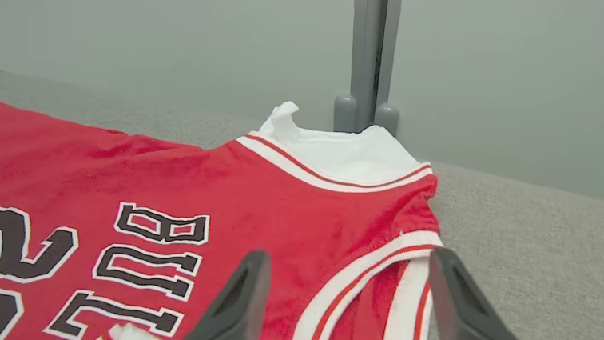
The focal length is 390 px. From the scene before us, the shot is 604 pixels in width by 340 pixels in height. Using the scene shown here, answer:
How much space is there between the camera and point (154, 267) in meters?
0.223

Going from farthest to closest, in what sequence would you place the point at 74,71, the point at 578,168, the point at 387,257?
the point at 74,71 → the point at 578,168 → the point at 387,257

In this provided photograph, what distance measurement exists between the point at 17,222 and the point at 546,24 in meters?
0.593

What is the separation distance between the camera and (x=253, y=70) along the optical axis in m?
0.737

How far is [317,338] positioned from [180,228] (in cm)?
11.4

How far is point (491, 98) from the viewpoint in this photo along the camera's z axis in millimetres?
587

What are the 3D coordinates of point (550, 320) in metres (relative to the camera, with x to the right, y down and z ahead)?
(0.137, 0.082, 0.196)

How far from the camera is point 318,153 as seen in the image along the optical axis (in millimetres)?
318

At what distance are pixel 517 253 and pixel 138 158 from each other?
26.4 centimetres

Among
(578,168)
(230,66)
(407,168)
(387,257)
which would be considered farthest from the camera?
(230,66)

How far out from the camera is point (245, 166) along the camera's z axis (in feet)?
0.955

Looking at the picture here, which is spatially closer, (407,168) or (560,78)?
(407,168)

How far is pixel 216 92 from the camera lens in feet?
2.623

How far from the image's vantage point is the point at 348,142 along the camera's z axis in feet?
1.114

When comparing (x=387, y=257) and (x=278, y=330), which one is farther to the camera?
(x=387, y=257)

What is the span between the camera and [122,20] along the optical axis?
30.97 inches

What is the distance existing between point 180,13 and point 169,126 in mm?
428

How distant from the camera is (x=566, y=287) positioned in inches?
8.51

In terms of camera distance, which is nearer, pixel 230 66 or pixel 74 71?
pixel 230 66

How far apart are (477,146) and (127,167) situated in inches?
21.31

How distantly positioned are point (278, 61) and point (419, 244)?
21.53 inches

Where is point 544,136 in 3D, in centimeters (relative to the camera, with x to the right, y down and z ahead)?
(37.2, -5.3, 58.4)

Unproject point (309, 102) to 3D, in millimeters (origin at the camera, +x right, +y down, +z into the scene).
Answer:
(14, -118, 727)
